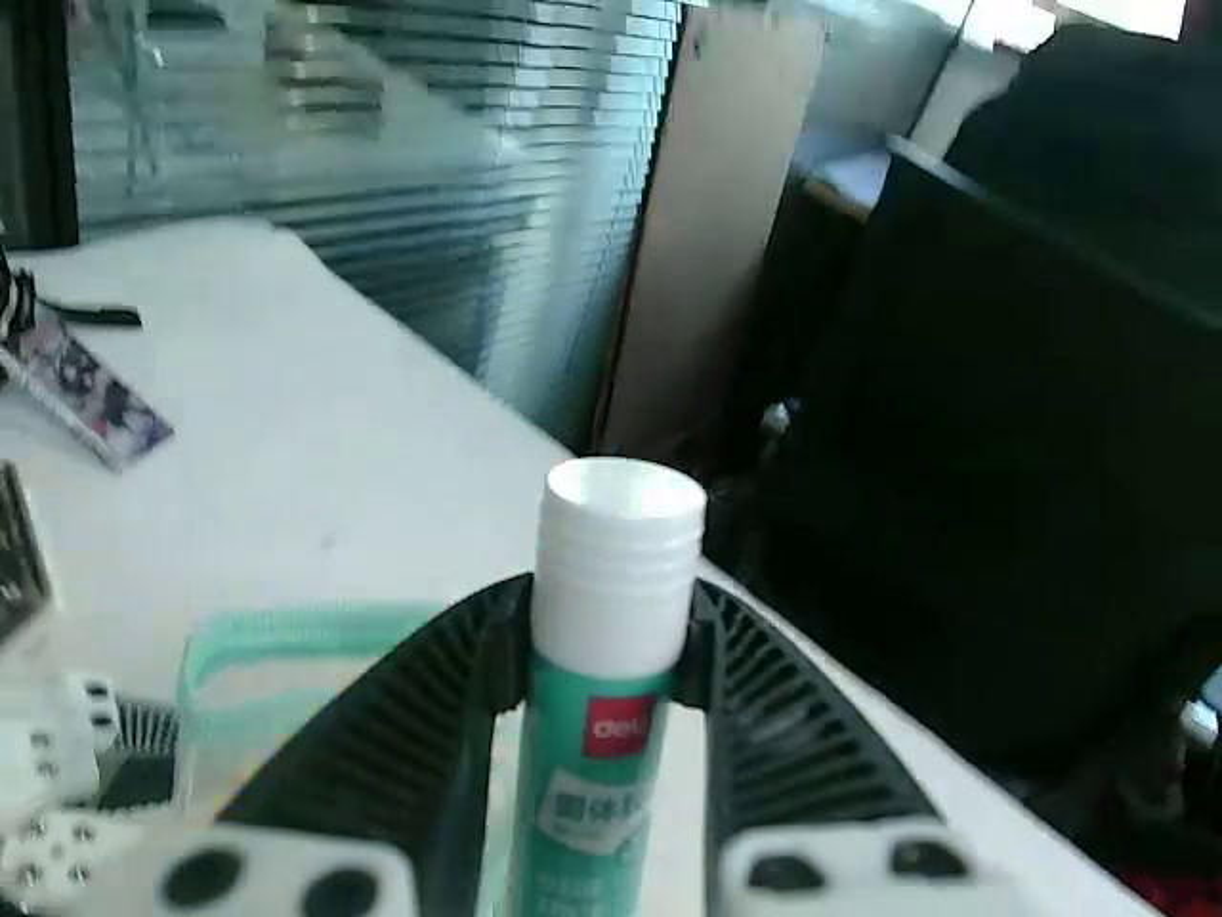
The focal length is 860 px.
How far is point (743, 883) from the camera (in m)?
0.07
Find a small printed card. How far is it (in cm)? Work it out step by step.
Location: (86, 392)
Opposite edges: (16, 329), (144, 454)
Apparent size = √((144 - 16)² + (454 - 329)²) = 179 px
True size ≈ 10.1 cm
Depth = focal length · true size / apparent size = 860 · 10.1 / 179 = 48.5 cm
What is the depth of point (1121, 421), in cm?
69.5
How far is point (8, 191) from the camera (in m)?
0.62
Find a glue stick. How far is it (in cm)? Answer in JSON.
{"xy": [608, 633], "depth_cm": 12.0}
